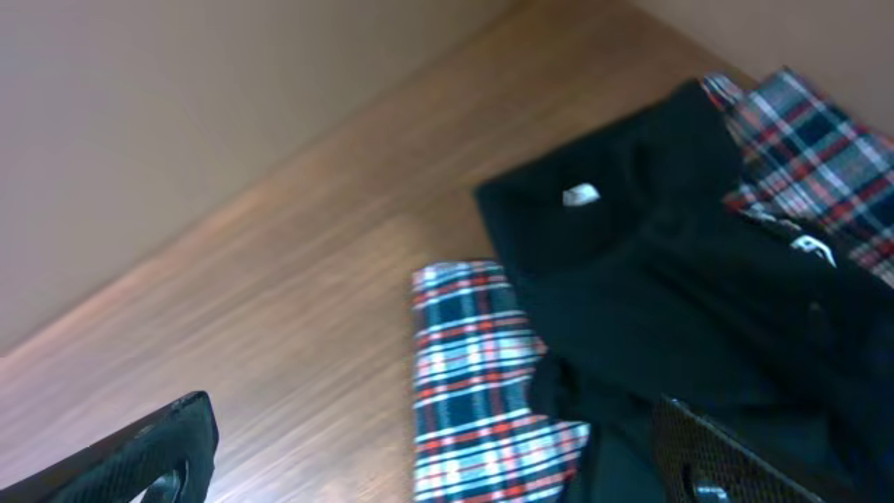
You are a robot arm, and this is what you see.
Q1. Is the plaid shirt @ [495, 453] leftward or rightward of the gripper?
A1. Right

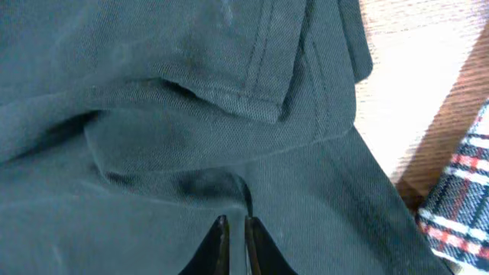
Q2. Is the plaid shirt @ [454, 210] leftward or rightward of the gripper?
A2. Right

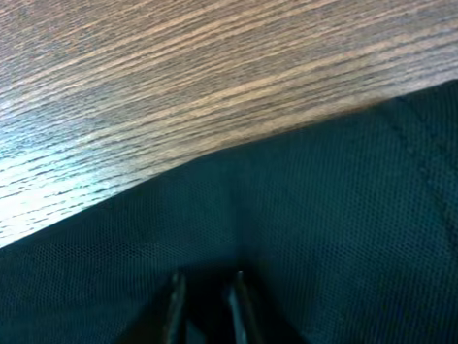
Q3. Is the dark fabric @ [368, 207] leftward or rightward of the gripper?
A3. Right

